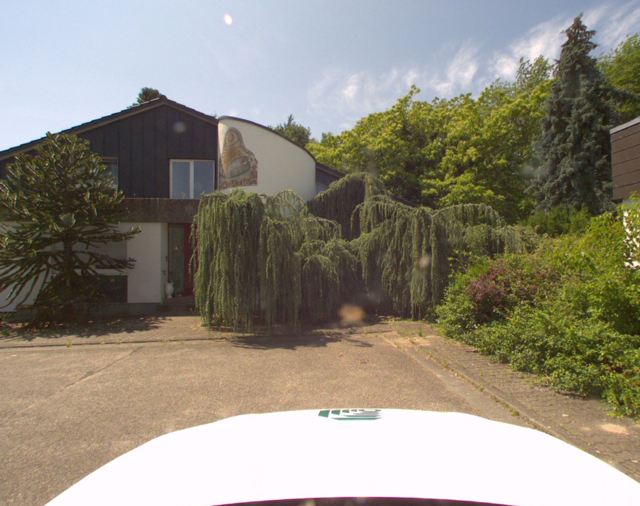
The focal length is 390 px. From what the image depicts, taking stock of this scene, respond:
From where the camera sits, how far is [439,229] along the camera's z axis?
981 cm

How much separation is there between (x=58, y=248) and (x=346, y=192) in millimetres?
9092

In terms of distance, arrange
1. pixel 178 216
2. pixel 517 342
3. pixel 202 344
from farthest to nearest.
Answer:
pixel 178 216
pixel 202 344
pixel 517 342

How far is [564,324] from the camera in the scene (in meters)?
5.13

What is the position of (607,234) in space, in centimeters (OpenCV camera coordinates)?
(372, -23, 475)

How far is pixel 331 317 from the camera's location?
959cm

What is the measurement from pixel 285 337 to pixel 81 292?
593 centimetres

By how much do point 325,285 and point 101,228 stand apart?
6792mm

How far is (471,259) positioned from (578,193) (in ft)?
60.8

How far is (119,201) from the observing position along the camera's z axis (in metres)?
12.5

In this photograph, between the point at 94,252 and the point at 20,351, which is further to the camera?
the point at 94,252

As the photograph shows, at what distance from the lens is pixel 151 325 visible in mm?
10503

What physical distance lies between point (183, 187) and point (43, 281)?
5.90 metres

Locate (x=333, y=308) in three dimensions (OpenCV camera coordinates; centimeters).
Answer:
(38, 139, 973)

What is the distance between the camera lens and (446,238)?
415 inches

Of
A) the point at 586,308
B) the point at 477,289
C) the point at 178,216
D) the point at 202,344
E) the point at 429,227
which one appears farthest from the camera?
the point at 178,216

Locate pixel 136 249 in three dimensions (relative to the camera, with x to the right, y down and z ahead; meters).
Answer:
(-5.73, -0.10, 12.63)

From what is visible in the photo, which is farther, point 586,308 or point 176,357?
point 176,357

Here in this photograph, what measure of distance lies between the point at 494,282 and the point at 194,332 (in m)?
6.70

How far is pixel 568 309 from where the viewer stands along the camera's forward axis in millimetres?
5295

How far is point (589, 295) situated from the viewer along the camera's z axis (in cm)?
466

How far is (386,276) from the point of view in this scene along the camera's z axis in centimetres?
1058
